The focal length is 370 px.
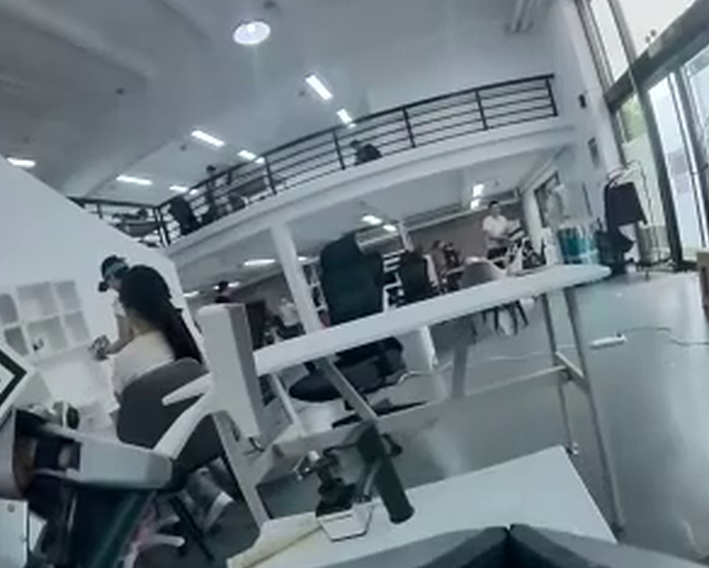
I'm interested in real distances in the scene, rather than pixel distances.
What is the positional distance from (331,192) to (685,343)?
17.672 feet

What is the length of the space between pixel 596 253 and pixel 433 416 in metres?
4.416

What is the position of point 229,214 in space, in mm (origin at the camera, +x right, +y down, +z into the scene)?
(-2084, -1146, 6525)

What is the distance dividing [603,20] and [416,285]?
14.787 feet

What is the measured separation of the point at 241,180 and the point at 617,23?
6.341 meters

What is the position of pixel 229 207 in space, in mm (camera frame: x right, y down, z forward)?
(-2292, -1387, 7157)

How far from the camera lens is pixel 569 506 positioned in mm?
389

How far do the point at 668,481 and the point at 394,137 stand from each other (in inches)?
249.57

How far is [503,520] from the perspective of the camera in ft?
1.414

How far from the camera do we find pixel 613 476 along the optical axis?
0.698 metres

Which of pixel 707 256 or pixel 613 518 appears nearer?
pixel 613 518

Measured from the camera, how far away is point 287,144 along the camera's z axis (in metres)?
6.588

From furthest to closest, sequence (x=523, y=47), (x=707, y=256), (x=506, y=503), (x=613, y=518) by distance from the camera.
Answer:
1. (x=523, y=47)
2. (x=707, y=256)
3. (x=613, y=518)
4. (x=506, y=503)

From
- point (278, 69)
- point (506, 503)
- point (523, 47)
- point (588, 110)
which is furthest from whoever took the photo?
point (278, 69)

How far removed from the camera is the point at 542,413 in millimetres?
1512

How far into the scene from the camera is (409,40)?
5.905 m

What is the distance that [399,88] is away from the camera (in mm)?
6144

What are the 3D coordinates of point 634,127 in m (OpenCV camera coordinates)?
(3.314, -2.214, 3.675)

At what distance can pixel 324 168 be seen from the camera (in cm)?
665.7

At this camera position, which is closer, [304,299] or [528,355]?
[528,355]

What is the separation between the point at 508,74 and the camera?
5575 millimetres

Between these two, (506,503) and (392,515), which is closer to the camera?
(506,503)

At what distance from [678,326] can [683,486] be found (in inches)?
66.28
